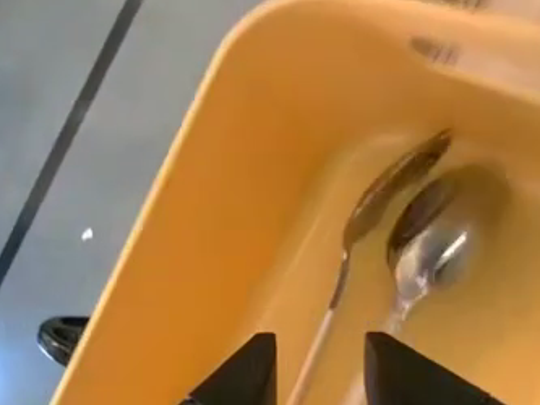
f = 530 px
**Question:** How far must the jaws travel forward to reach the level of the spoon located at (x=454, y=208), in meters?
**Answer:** approx. 0.087 m

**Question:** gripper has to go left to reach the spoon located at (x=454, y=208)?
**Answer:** nope

